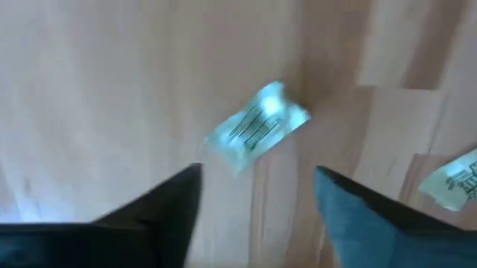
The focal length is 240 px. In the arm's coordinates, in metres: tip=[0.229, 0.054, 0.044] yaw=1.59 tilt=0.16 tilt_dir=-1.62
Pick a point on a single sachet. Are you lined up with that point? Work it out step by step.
Single sachet: pixel (257, 126)
Going straight down, the gripper lands at: (268, 140)
Gap right in the image ≈ -0.007 m
Gap up in the image ≈ 0.009 m
Image right, in the arm's axes = (cos(yaw), sin(yaw)) = (cos(1.59), sin(1.59)) = (-0.019, 1.000)
Image up, in the arm's axes = (-sin(yaw), cos(yaw)) = (-1.000, -0.019)
Move = gap right × image right + gap up × image up = -0.007 × (-0.019, 1.000) + 0.009 × (-1.000, -0.019) = (-0.009, -0.007) m
New position = tip + move = (0.229, 0.054) + (-0.009, -0.007) = (0.220, 0.047) m
Distance to move = √((-0.009)² + (-0.007)²) = 0.011 m
Lined up (within 0.02 m)? 0.011 < 0.02, so yes
